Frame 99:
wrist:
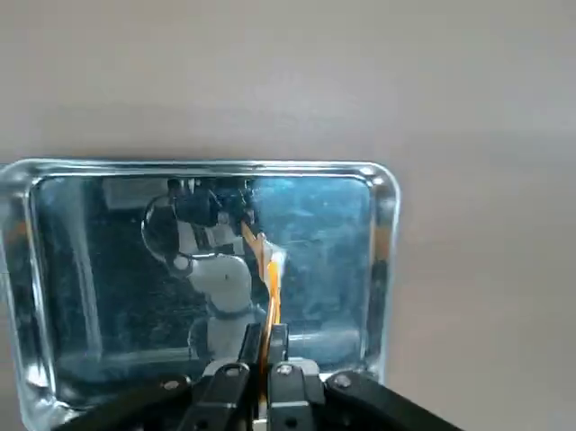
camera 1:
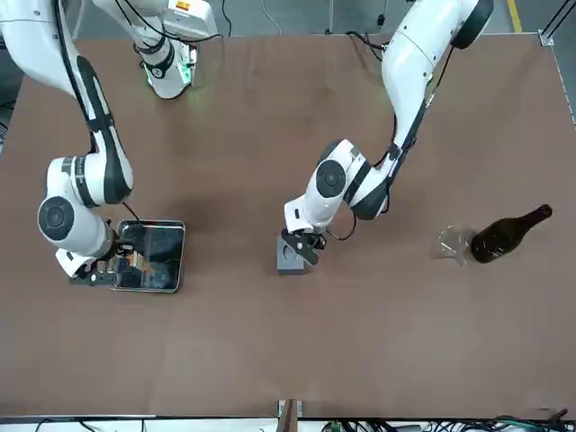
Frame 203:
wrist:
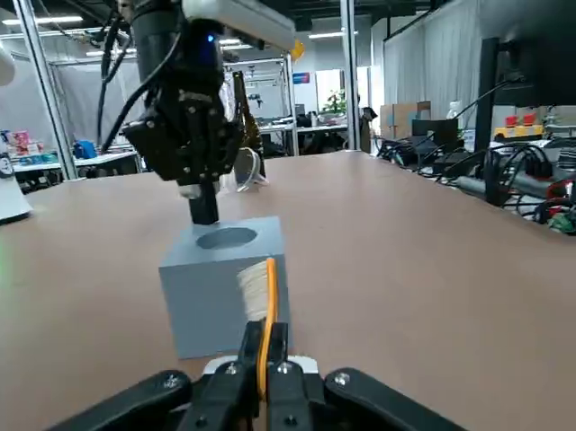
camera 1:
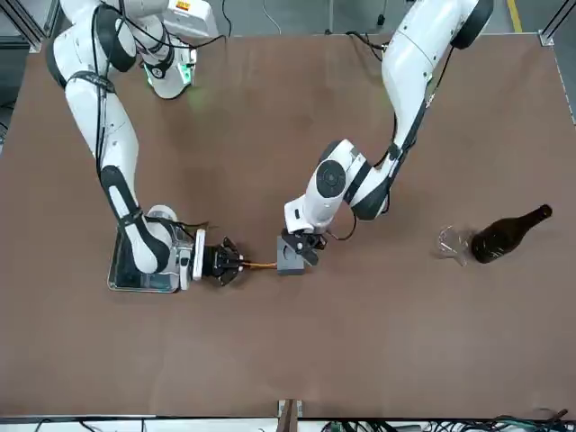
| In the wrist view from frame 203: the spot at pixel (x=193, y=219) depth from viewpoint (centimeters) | 32 |
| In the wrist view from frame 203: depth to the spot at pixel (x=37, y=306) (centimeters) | 37 |
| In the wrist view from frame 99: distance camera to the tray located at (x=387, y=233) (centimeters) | 28 |
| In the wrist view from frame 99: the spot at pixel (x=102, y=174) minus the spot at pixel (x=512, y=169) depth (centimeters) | -6 |
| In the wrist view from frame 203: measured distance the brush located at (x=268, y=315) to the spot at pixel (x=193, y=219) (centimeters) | 19 |
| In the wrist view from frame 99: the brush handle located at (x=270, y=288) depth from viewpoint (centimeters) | 20 |
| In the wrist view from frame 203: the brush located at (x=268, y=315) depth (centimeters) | 15 |
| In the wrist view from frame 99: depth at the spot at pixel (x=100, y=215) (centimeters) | 24 |
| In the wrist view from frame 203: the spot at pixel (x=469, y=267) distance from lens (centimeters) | 37 |
